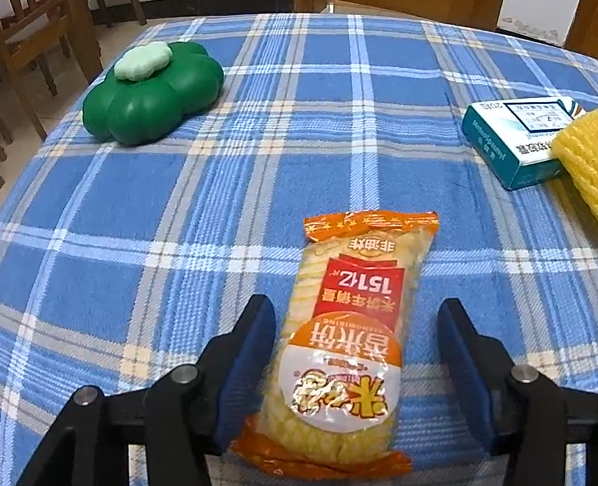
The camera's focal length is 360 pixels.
Input: How far is point (87, 328) located from the blue plaid tablecloth located at (306, 128)?
A. 0.017 metres
B. 0.035 metres
C. 0.149 metres
D. 0.072 metres
Output: C. 0.149 metres
Input: I want to know how far the green flower-shaped container located at (154, 93) is from the camera.
A. 0.314 metres
B. 0.181 metres
C. 0.543 metres
D. 0.105 metres
Output: B. 0.181 metres
Input: How far back from the lens is the blue plaid tablecloth located at (306, 128)?
A. 0.190 metres
B. 0.099 metres
Output: A. 0.190 metres
Input: What's the distance from my viewpoint to point (453, 67)?
A. 0.226 metres
B. 0.060 metres
C. 0.439 metres
D. 0.116 metres
Output: A. 0.226 metres
